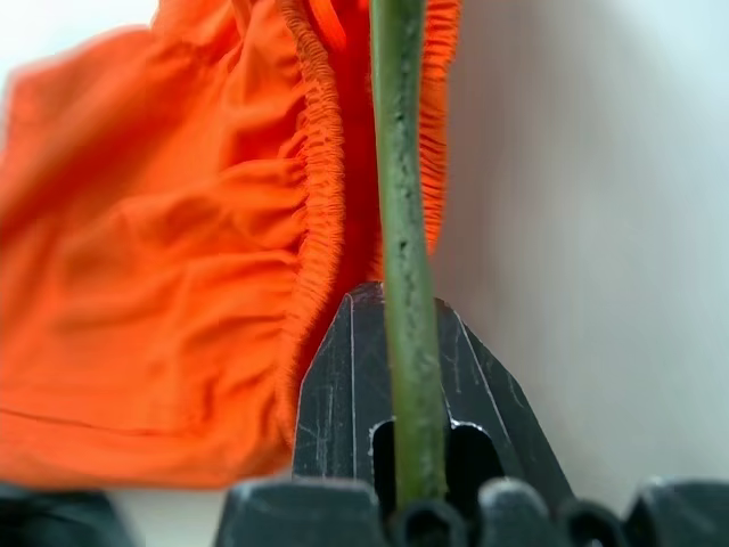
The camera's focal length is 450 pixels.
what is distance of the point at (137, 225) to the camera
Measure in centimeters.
Roughly 18.5 centimeters from the viewpoint.
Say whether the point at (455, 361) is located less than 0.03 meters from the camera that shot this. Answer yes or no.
No.
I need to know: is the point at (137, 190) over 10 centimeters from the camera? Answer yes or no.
Yes.
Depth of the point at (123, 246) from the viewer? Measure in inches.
It's roughly 7.5 inches from the lens.
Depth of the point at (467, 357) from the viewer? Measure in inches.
2.7 inches.
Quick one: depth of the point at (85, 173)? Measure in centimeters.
20.6 centimeters from the camera.
